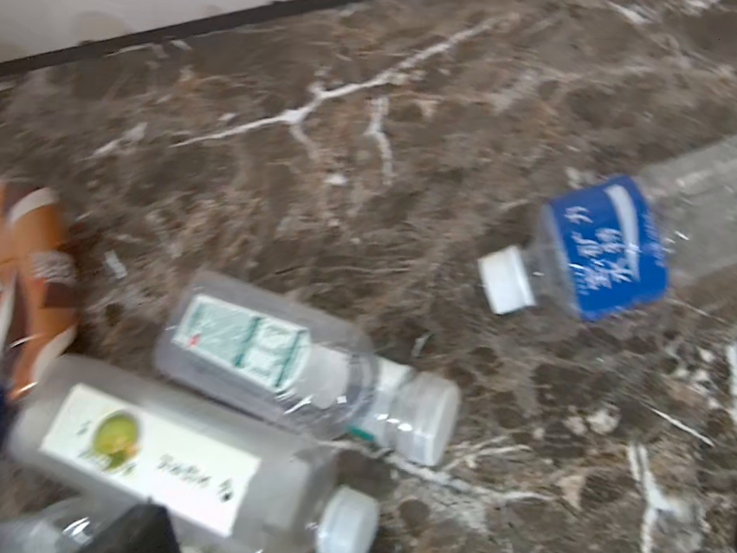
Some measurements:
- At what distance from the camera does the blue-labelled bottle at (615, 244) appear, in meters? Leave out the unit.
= 0.265
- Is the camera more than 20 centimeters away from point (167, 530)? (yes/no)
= No.
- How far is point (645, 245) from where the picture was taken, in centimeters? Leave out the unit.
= 26.2
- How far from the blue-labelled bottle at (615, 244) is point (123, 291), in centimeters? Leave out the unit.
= 33.6
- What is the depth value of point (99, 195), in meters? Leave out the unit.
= 0.479
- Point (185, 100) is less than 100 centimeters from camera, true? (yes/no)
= Yes.
